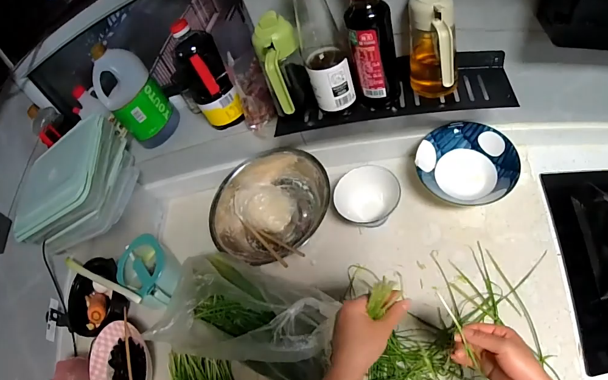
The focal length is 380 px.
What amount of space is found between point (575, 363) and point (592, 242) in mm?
246

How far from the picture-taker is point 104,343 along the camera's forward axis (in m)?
0.735

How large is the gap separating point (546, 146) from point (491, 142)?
0.144m

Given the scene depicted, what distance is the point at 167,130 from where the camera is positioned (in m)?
0.883

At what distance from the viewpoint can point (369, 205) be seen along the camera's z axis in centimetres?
73.9

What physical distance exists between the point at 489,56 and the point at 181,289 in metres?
0.666

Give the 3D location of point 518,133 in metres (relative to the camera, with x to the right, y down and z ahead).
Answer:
(0.445, -0.138, 0.701)

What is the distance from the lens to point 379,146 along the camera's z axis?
791 millimetres

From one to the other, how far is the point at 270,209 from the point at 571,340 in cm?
64.6

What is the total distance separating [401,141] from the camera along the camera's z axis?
76.7cm

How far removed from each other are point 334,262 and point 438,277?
20.5 cm

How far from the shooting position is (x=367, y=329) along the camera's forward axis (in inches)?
15.73

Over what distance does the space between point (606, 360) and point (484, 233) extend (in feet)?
1.143

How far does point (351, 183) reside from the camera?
73.2 centimetres

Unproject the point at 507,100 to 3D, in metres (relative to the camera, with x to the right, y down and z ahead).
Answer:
(0.319, -0.159, 0.538)

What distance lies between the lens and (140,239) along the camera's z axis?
845 mm

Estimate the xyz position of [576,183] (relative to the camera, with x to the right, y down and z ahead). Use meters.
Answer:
(0.553, -0.036, 0.627)

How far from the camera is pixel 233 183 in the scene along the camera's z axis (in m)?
0.838
